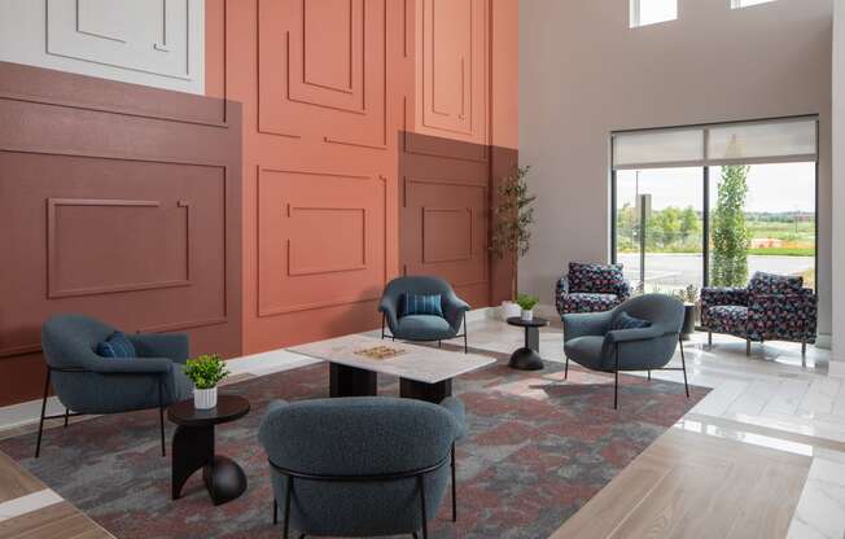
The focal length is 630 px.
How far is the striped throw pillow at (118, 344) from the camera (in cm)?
404.3
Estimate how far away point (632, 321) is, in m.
5.127
